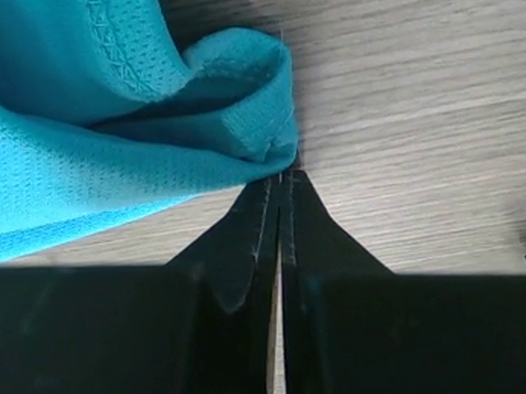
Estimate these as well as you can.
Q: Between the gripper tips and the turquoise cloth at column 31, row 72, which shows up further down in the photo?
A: The gripper tips.
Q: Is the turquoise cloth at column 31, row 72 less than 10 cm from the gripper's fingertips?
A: Yes.
